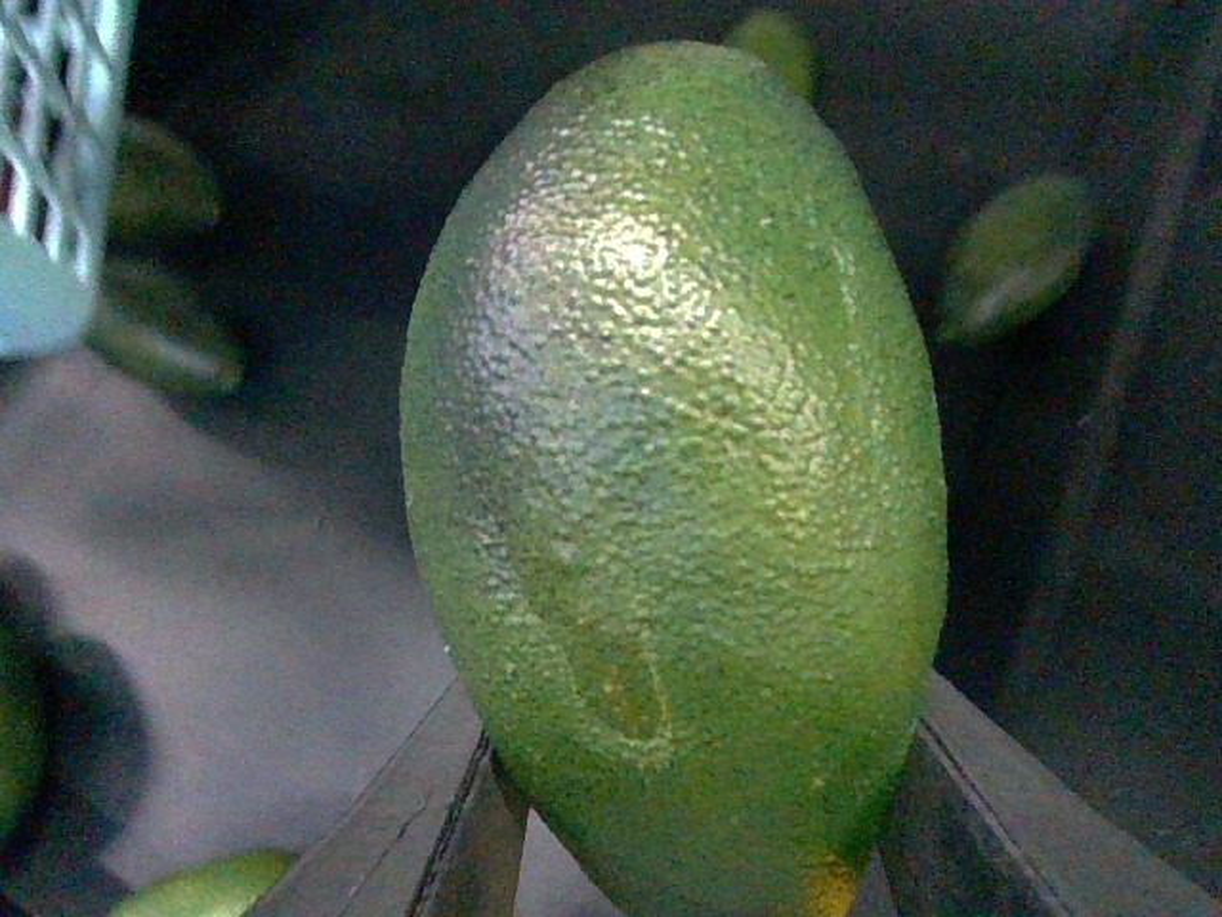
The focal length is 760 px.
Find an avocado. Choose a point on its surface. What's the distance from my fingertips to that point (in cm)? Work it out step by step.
Where the fingertips would meet: at (671, 638), depth ≈ 10.0 cm
Avocado: at (678, 480), depth ≈ 6.0 cm
Ahead = object depth − fingertip depth = 6.0 − 10.0 = -4.0 cm
Right of the fingertips ≈ -0.3 cm
Down from the fingertips ≈ -2.2 cm
Straight-line distance = √(ahead² + right² + down²) = √((-4.0)² + (-0.3)² + (-2.2)²) = 4.6 cm
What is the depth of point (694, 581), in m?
0.061
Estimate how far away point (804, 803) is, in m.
0.067
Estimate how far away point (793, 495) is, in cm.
6.0
